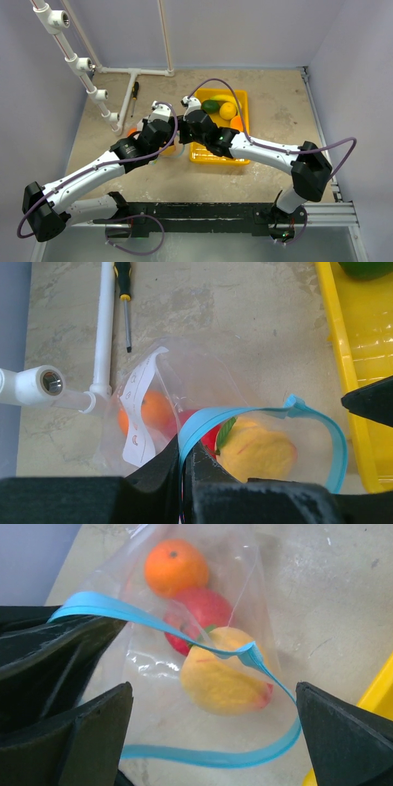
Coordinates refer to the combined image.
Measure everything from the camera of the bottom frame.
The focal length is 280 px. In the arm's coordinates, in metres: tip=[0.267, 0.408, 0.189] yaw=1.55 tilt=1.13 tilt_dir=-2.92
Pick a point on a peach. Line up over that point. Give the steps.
Peach: pixel (222, 678)
Spot straight below the gripper: (268, 700)
Error right in the image ≈ -0.023 m
Error up in the image ≈ 0.016 m
Image right, in the arm's axes = (cos(yaw), sin(yaw)) = (cos(1.55), sin(1.55)) = (0.021, 1.000)
Image up, in the arm's axes = (-sin(yaw), cos(yaw)) = (-1.000, 0.021)
Move = error right × image right + error up × image up = -0.023 × (0.021, 1.000) + 0.016 × (-1.000, 0.021) = (-0.016, -0.023) m
New position = tip + move = (0.267, 0.408) + (-0.016, -0.023) = (0.251, 0.385) m
Length of the move = √((-0.016)² + (-0.023)²) = 0.028 m
Lined up to begin with (within 0.02 m)? 0.028 ≥ 0.02, so no
